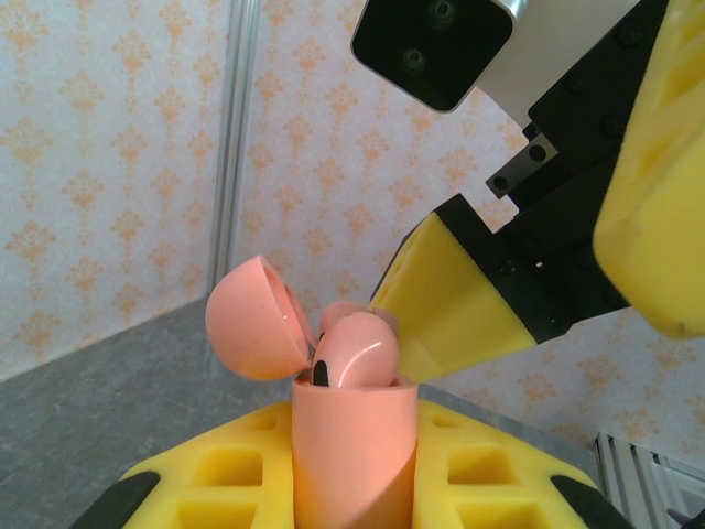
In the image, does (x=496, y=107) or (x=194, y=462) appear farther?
(x=496, y=107)

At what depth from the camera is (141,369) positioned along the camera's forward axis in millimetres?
598

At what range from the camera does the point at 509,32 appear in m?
0.122

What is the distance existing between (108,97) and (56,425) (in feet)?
1.366

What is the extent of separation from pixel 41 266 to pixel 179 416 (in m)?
0.269

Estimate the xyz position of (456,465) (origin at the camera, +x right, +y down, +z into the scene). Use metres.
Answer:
(0.017, 0.032, 0.068)

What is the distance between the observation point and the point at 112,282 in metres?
0.672

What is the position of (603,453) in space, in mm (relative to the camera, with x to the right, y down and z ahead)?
(366, 269, 613)

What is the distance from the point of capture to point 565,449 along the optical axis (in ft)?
1.999

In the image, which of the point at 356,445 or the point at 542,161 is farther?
the point at 542,161

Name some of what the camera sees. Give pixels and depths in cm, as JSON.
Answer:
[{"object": "salmon-pink charging case", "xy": [353, 464], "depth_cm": 6.2}, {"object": "lid", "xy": [255, 320], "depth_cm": 6.6}]

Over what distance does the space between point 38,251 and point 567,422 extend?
799mm

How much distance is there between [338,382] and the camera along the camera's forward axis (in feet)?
0.223

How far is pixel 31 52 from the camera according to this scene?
0.481 metres

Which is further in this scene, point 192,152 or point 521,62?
point 192,152

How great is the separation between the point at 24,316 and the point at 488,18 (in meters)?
0.651

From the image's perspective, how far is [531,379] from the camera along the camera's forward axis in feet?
2.245

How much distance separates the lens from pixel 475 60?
0.429 feet
